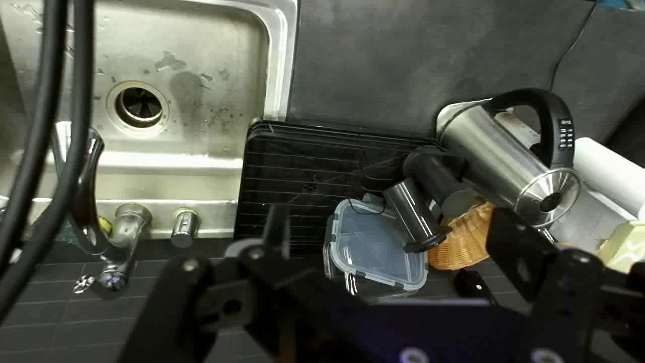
Query: what is distance between the surface at [173, 80] and the surface at [441, 22]
[mm]
Result: 487
Query: Locate the kettle with one point.
Result: [498, 152]
